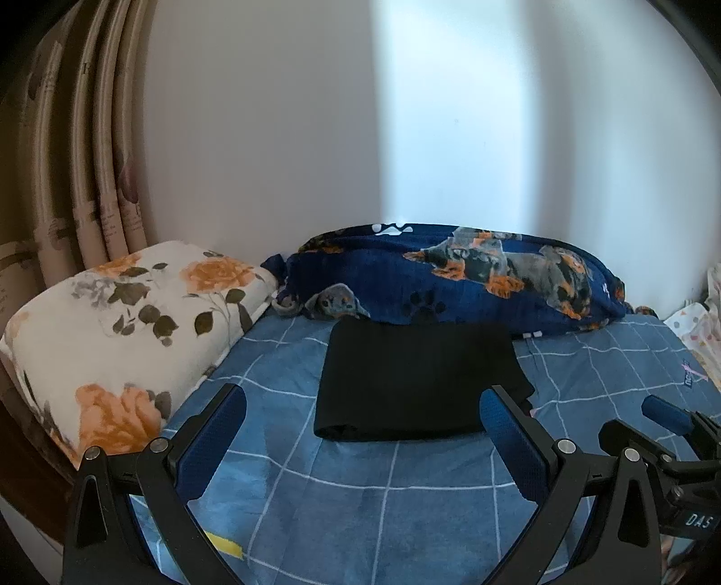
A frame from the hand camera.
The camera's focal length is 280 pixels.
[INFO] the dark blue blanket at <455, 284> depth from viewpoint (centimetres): 47.9
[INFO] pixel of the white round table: no white round table visible
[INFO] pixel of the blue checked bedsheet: <388, 504>
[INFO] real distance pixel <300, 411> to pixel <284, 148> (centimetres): 56.1
